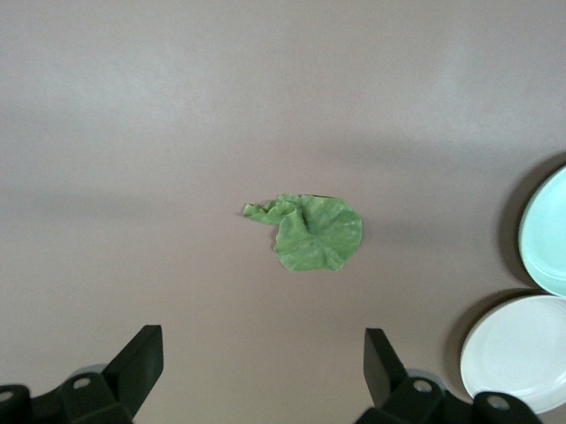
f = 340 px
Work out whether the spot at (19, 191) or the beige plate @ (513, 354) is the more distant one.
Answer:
I think the beige plate @ (513, 354).
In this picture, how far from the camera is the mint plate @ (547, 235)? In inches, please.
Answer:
Estimated at 17.6 inches.
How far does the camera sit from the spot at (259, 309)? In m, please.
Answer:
That's 0.473 meters.
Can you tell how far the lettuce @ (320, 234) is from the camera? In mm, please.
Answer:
Roughly 441 millimeters from the viewpoint.
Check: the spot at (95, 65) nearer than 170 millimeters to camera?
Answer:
No.
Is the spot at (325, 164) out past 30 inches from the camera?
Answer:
No.
